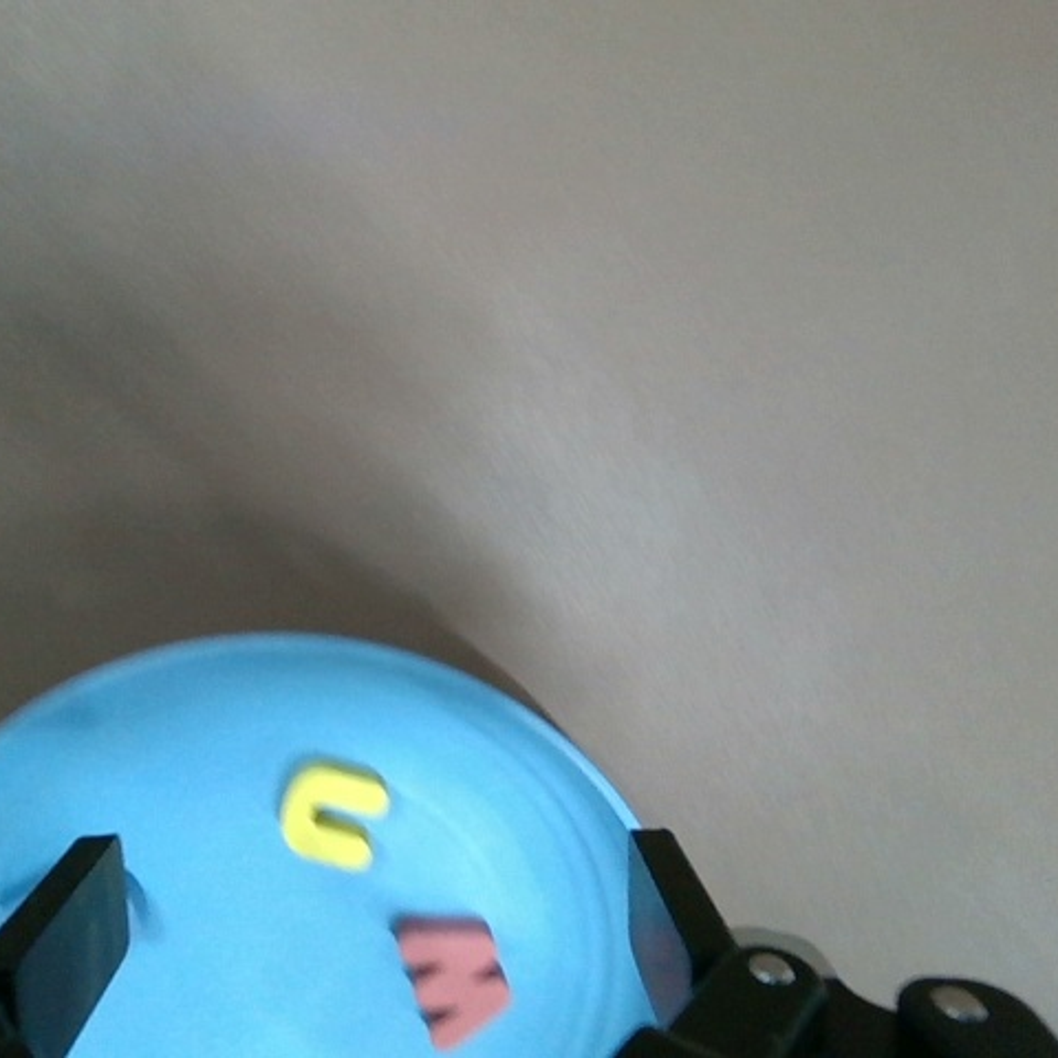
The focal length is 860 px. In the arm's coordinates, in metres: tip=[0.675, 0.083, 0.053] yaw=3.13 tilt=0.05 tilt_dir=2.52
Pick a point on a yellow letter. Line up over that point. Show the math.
Yellow letter: pixel (303, 814)
Going straight down, the gripper lands at: (380, 746)
Gap right in the picture ≈ -0.020 m
Gap up in the picture ≈ -0.017 m
Picture right, in the arm's axes = (cos(yaw), sin(yaw)) = (cos(3.13), sin(3.13)) = (-1.000, 0.012)
Picture up, in the arm's axes = (-sin(yaw), cos(yaw)) = (-0.012, -1.000)
Move = gap right * picture right + gap up * picture up = -0.020 * (-1.000, 0.012) + (-0.017) * (-0.012, -1.000) = (0.020, 0.017) m
New position = tip + move = (0.675, 0.083) + (0.020, 0.017) = (0.695, 0.100) m
Distance to move = sqrt(0.020^2 + 0.017^2) = 0.026 m
Lined up already (within 0.02 m)? 0.026 >= 0.02, so no
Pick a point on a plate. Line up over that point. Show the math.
Plate: pixel (58, 772)
Going straight down, the gripper lands at: (380, 746)
Gap right in the picture ≈ -0.076 m
Gap up in the picture ≈ -0.001 m
Picture right, in the arm's axes = (cos(yaw), sin(yaw)) = (cos(3.13), sin(3.13)) = (-1.000, 0.012)
Picture up, in the arm's axes = (-sin(yaw), cos(yaw)) = (-0.012, -1.000)
Move = gap right * picture right + gap up * picture up = -0.076 * (-1.000, 0.012) + (-0.001) * (-0.012, -1.000) = (0.076, 0.000) m
New position = tip + move = (0.675, 0.083) + (0.076, 0.000) = (0.751, 0.083) m
Distance to move = sqrt(0.076^2 + 0.000^2) = 0.076 m
Lined up already (within 0.02 m)? 0.076 >= 0.02, so no
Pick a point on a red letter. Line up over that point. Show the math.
Red letter: pixel (452, 975)
Going straight down, the gripper lands at: (380, 746)
Gap right in the picture ≈ 0.017 m
Gap up in the picture ≈ -0.064 m
Picture right, in the arm's axes = (cos(yaw), sin(yaw)) = (cos(3.13), sin(3.13)) = (-1.000, 0.012)
Picture up, in the arm's axes = (-sin(yaw), cos(yaw)) = (-0.012, -1.000)
Move = gap right * picture right + gap up * picture up = 0.017 * (-1.000, 0.012) + (-0.064) * (-0.012, -1.000) = (-0.016, 0.064) m
New position = tip + move = (0.675, 0.083) + (-0.016, 0.064) = (0.659, 0.147) m
Distance to move = sqrt((-0.016)^2 + 0.064^2) = 0.066 m
Lined up already (within 0.02 m)? 0.066 >= 0.02, so no
